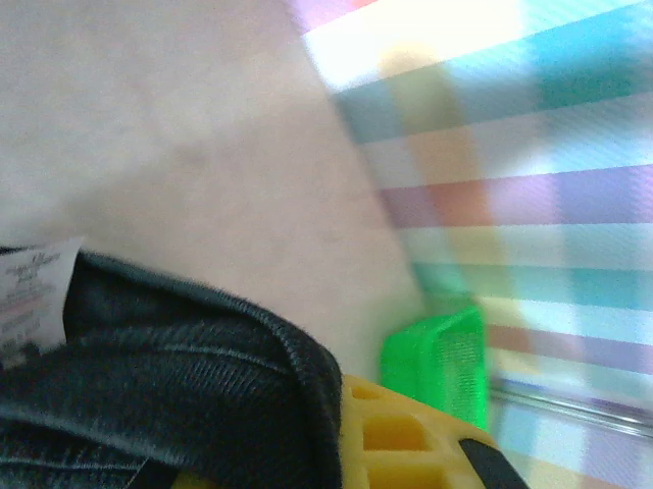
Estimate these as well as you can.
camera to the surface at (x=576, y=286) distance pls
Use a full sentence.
The distance from the camera to the surface at (x=576, y=286) is 24.1 inches.
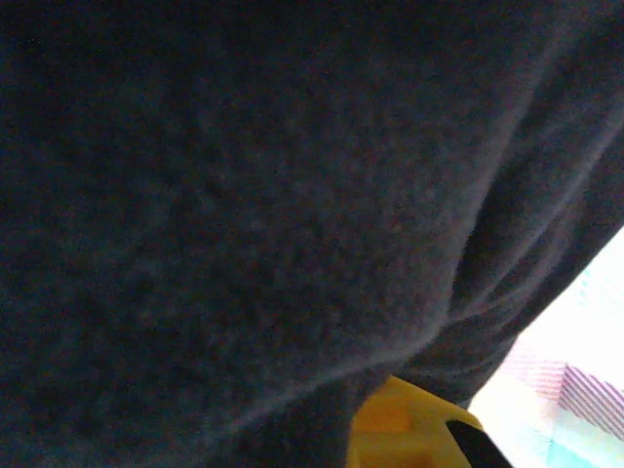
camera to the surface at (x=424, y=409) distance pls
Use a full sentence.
The distance from the camera to the surface at (x=424, y=409) is 2.6 inches.
